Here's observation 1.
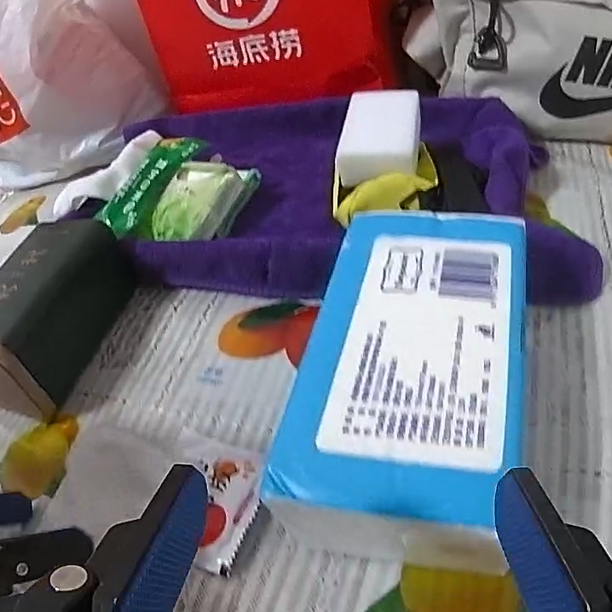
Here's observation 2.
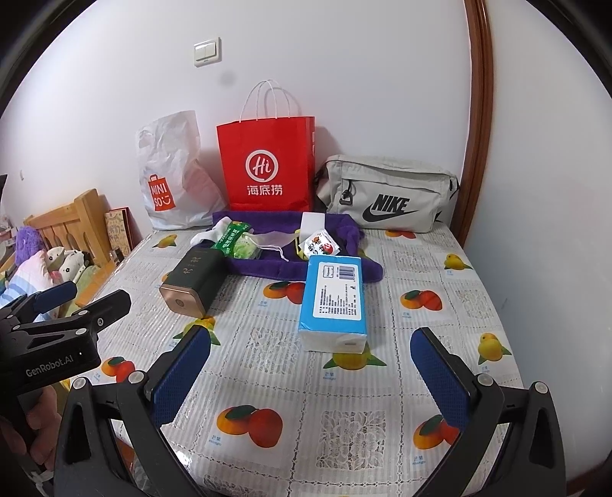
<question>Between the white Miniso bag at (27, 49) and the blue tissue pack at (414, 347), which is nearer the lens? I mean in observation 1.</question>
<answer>blue tissue pack</answer>
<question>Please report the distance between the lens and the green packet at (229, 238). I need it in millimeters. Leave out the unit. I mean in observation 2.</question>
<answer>483</answer>
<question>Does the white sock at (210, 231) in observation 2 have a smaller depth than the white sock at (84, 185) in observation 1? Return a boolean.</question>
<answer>false</answer>
